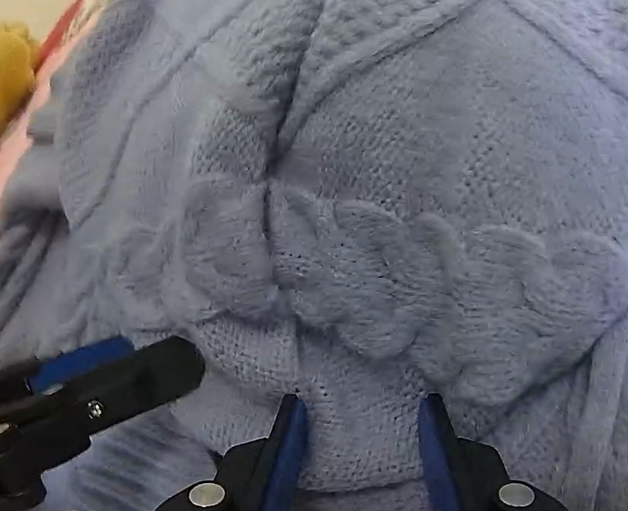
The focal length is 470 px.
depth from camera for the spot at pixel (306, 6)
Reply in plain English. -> Around 14.6 cm.
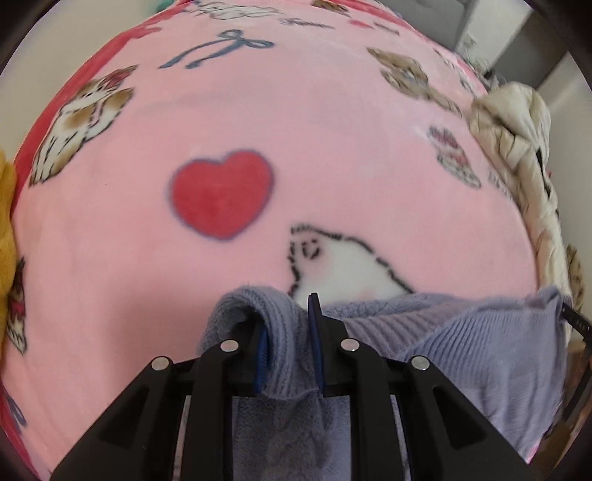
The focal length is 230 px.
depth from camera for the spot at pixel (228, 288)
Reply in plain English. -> Around 14.8 cm.
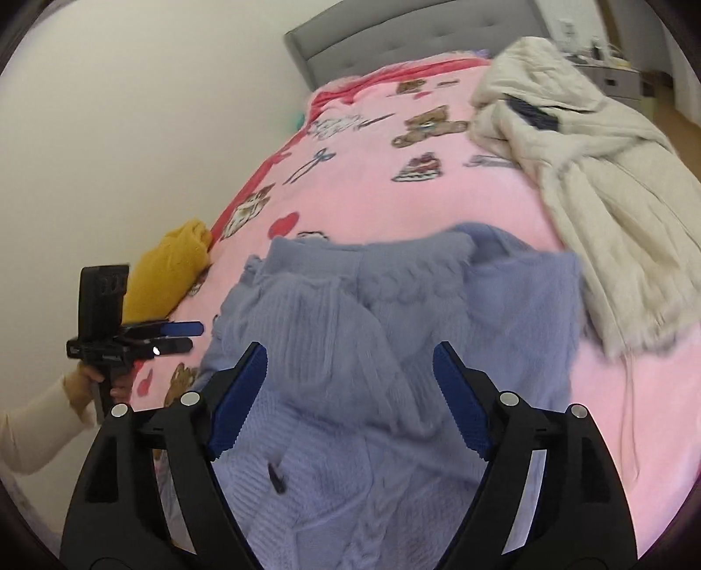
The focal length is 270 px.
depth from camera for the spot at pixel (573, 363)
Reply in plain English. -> Around 15.5 cm.
